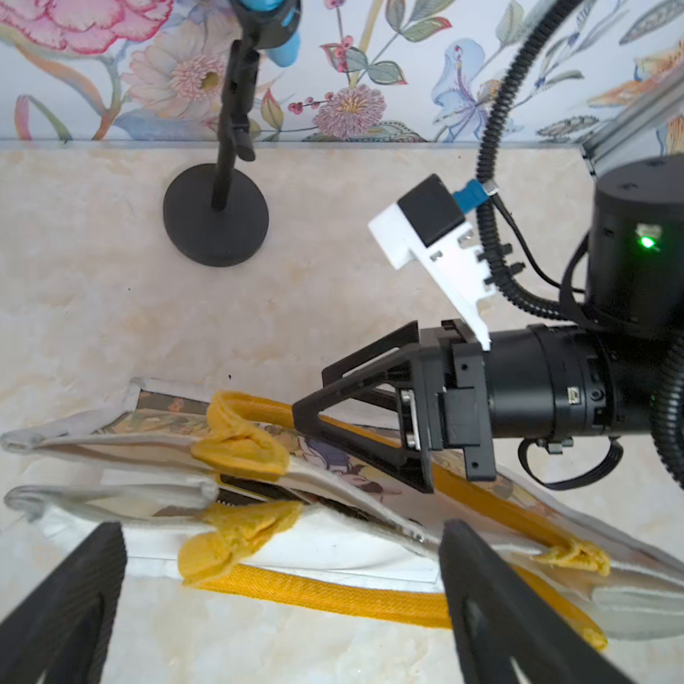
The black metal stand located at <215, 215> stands 187mm high.
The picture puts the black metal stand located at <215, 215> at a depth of 412mm.
